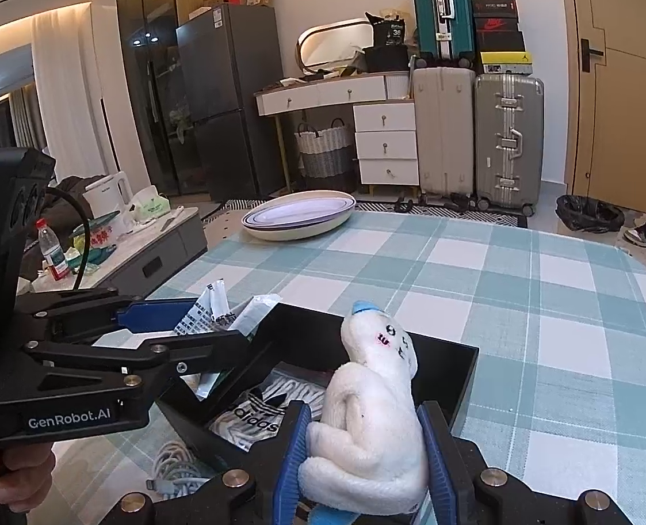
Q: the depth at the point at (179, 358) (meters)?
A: 0.142 meters
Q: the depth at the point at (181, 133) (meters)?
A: 2.537 meters
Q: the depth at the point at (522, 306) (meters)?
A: 0.334 meters
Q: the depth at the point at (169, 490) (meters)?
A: 0.170 meters
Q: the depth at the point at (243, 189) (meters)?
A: 2.412 meters
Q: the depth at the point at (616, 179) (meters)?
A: 1.607 meters
